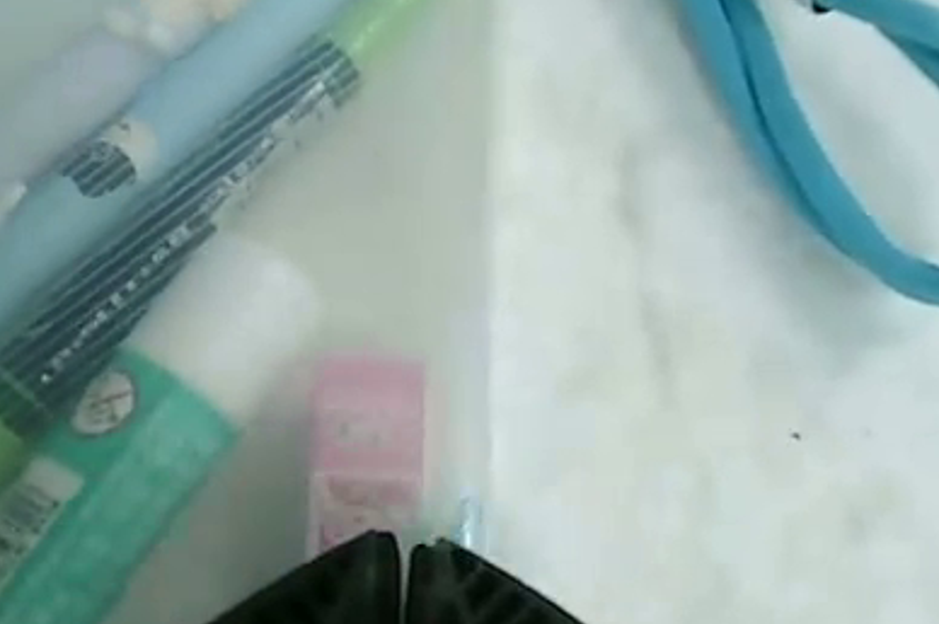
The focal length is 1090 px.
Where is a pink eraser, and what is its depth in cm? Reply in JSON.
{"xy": [369, 397], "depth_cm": 16.3}
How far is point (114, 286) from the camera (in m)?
0.17
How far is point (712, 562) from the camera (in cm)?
16.8
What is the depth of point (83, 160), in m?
0.17
